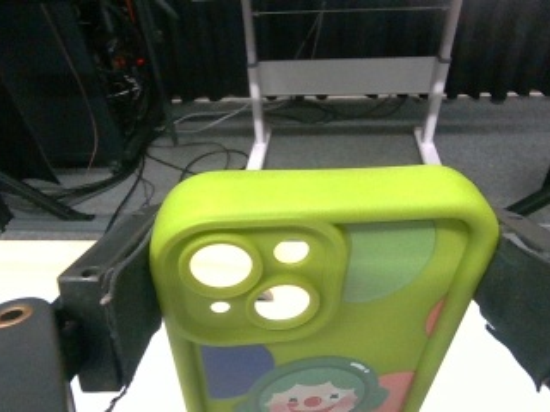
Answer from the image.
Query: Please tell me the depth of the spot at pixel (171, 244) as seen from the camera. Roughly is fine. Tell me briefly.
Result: Maybe 73 millimetres.
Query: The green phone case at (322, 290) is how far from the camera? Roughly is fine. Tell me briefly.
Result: Somewhere near 82 millimetres.
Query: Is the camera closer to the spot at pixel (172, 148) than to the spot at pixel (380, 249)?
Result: no
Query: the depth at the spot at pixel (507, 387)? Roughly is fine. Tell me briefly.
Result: 299 millimetres, roughly.
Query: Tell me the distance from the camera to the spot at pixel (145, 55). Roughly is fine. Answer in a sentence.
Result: It's about 1837 millimetres away.
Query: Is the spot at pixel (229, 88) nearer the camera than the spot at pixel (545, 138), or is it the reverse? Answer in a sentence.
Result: The spot at pixel (545, 138) sits closer.
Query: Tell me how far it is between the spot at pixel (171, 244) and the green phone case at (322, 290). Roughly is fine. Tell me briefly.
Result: Straight line: 34 millimetres.
